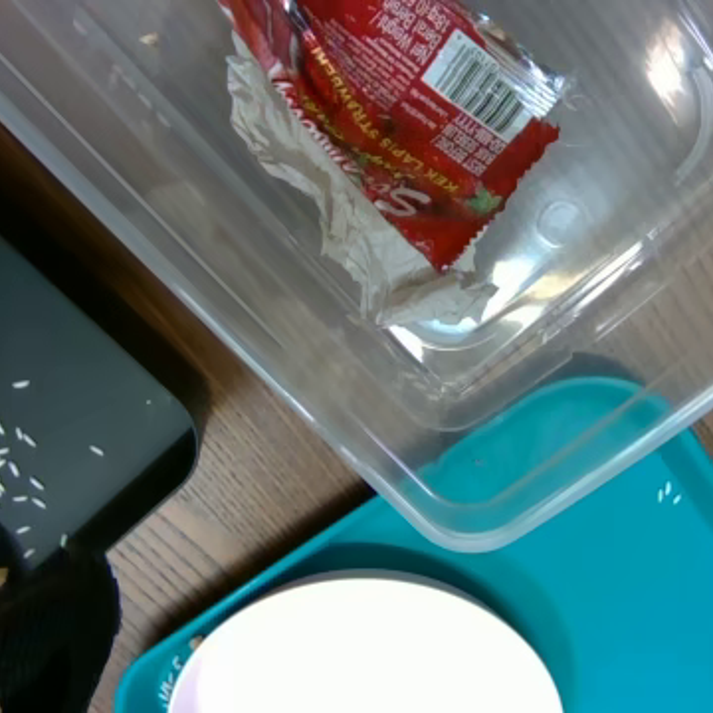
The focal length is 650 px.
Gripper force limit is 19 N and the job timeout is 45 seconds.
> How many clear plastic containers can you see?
Just one.
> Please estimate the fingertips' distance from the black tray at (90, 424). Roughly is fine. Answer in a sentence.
Right now, the black tray at (90, 424) is 0.23 meters from the gripper tips.
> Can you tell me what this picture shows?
It shows a clear plastic bin holding a red wafer wrapper and crumpled paper, next to a teal tray with a round white object and a dark tray scattered with white grains.
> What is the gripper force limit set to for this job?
19 N
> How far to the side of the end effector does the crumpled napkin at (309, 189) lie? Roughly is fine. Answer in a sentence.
The lateral offset of the crumpled napkin at (309, 189) from the gripper fingertips is 0.04 meters to the left.
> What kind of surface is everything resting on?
Everything is resting on a brown surface with a wood grain.
